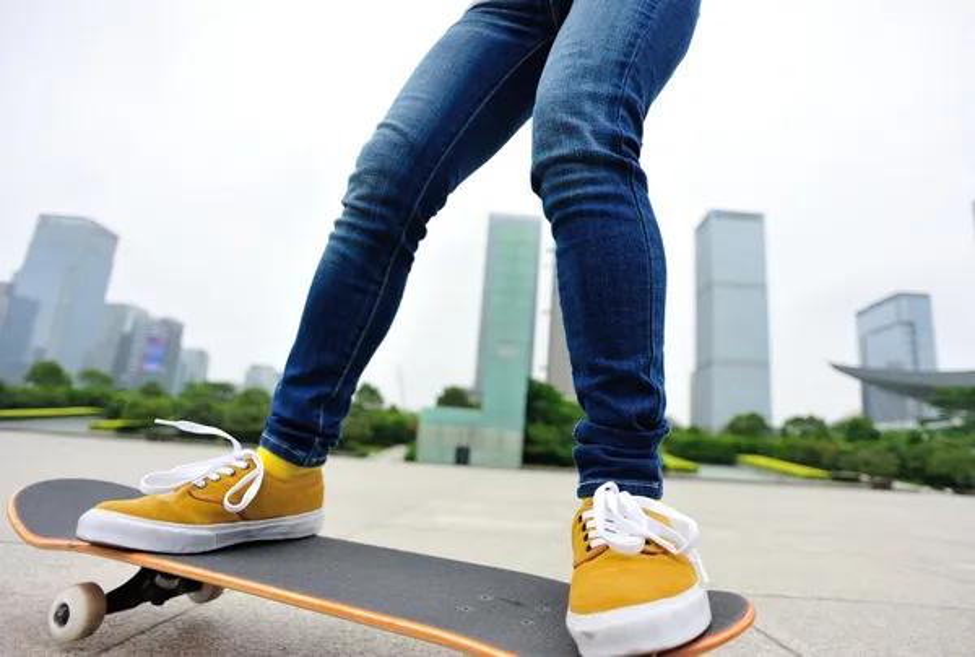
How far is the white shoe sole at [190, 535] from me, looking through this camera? 64.0 cm
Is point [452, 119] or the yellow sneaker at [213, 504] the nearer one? the yellow sneaker at [213, 504]
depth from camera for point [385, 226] 74.8 cm
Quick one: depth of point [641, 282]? 57.7 cm
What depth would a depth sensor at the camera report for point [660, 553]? 51.5 cm
